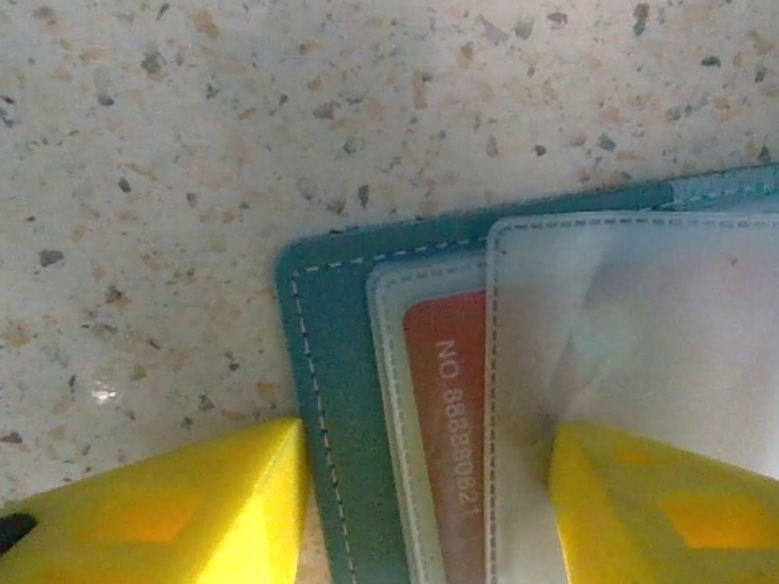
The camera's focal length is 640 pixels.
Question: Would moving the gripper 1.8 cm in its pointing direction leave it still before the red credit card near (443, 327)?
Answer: No.

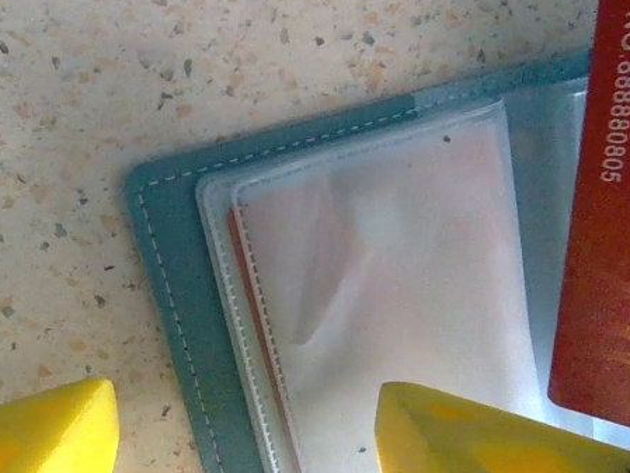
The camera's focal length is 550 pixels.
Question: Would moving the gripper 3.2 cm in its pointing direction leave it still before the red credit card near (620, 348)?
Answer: No.

